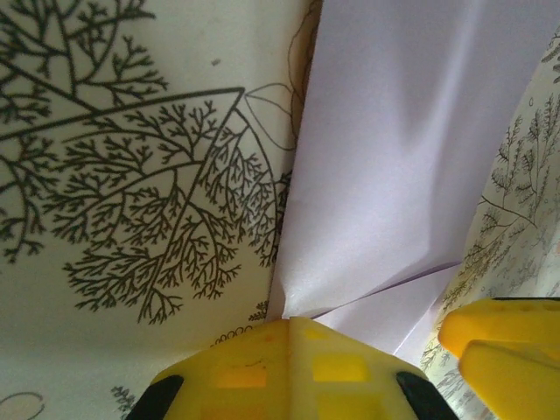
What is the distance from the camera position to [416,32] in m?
0.076

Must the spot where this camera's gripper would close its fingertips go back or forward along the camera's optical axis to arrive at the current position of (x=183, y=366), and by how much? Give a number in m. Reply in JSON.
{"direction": "back", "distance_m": 0.026}

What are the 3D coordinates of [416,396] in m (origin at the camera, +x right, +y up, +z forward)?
(0.022, -0.031, 0.056)

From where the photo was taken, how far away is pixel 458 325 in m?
0.154

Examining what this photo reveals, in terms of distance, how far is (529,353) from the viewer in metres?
0.117

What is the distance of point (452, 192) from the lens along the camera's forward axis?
11.8cm

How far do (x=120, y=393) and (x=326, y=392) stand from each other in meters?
0.043

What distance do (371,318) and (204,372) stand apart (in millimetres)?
72

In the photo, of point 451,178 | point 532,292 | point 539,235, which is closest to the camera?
point 451,178

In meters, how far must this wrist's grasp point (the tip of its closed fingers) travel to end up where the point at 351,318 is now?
0.028

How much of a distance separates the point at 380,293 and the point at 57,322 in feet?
0.307

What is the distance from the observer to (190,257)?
0.067 m

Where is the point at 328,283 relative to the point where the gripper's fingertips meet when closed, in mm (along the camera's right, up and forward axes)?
(11, 14, 2)

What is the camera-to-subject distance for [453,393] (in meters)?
0.232

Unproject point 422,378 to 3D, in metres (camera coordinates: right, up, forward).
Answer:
(0.025, -0.031, 0.062)

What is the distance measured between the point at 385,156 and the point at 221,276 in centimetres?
5.0

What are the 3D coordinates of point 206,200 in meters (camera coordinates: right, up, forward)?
(-0.014, 0.002, 0.064)

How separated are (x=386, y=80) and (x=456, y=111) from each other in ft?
0.114

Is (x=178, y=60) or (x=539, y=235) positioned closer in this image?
(x=178, y=60)

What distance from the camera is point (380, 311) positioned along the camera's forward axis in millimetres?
121

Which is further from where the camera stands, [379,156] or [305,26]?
[379,156]

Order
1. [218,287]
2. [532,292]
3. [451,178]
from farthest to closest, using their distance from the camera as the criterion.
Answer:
[532,292]
[451,178]
[218,287]

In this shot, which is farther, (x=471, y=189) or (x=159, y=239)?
(x=471, y=189)

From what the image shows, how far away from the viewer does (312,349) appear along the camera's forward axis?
0.073m

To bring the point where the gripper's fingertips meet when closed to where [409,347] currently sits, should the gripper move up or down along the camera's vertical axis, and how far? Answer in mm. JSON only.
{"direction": "down", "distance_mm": 27}

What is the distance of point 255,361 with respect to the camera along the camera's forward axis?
7.0 cm
